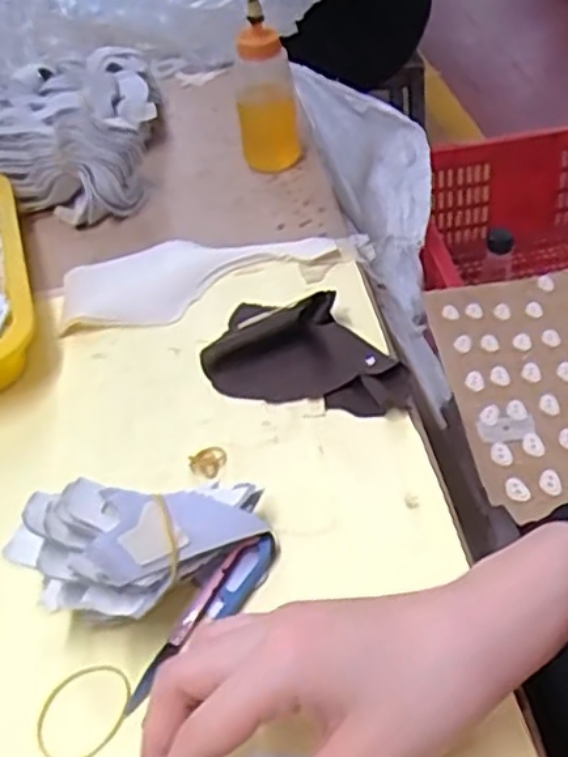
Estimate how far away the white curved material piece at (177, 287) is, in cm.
58.8
